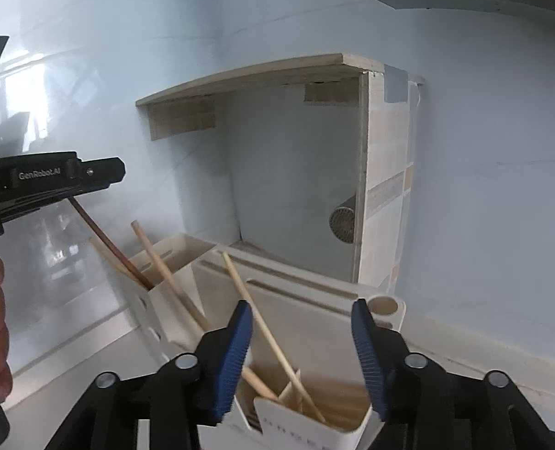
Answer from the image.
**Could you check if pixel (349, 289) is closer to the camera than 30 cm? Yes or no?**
Yes.

